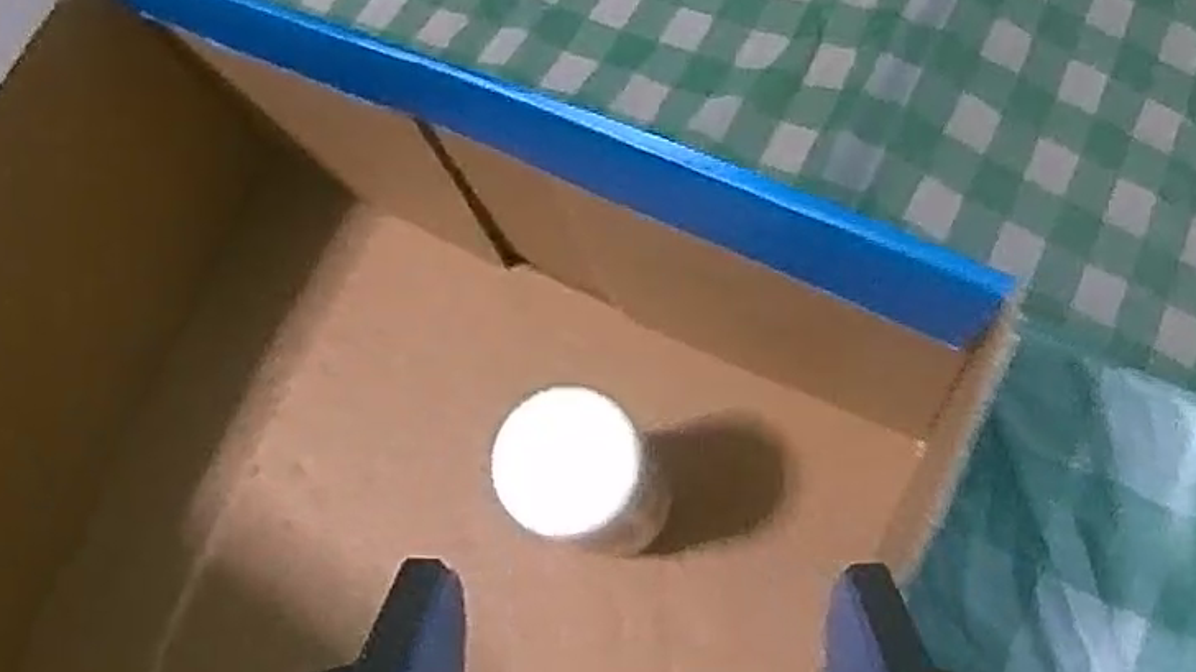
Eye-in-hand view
I'm curious how wide the white pill bottle is. In millimetres, please. Digits only. Answer: 35
How distant is the cardboard box at column 112, row 327 from the white pill bottle at column 567, row 487? In millimetres, please. Digits only. Answer: 156
Who's closer to the camera, the cardboard box or the white pill bottle? Answer: white pill bottle
